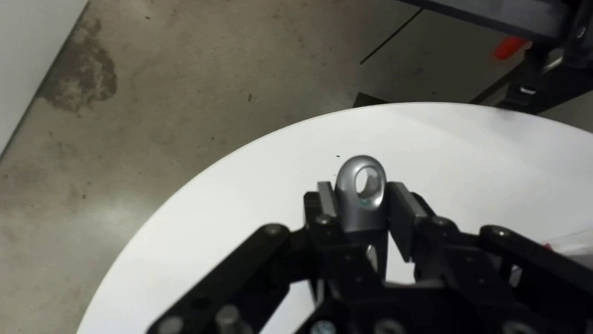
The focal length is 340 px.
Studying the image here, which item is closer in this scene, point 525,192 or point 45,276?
point 525,192

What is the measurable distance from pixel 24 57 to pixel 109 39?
1.031ft

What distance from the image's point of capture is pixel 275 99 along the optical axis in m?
1.23

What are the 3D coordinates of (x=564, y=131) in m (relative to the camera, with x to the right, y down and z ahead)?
(0.301, -0.039, 0.382)

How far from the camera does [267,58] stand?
1.25m

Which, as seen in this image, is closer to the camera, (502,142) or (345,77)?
(502,142)

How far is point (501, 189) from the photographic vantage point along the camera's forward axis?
38.8cm

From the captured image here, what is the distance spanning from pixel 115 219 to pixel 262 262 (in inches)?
55.86

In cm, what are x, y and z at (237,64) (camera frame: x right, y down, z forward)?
(-21.9, -38.5, 127.4)

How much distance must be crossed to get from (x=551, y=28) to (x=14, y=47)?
64.56 inches

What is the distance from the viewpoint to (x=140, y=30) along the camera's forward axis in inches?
53.63

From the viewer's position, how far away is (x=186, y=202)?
0.45 meters

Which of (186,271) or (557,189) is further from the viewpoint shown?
(186,271)

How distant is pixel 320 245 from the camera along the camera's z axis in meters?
0.11

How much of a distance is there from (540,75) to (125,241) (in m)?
1.38

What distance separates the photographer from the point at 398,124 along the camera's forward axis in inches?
16.17

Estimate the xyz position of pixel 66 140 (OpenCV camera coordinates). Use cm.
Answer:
(-94.3, -10.7, 139.7)

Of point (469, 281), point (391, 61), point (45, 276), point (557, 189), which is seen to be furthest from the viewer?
point (45, 276)

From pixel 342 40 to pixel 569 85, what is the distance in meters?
0.95

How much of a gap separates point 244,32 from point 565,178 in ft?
3.77

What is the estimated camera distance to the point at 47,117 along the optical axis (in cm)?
141.8

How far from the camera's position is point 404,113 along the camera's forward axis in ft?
1.35

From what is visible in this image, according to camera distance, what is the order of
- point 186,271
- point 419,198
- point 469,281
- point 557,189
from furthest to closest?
point 186,271 → point 557,189 → point 419,198 → point 469,281
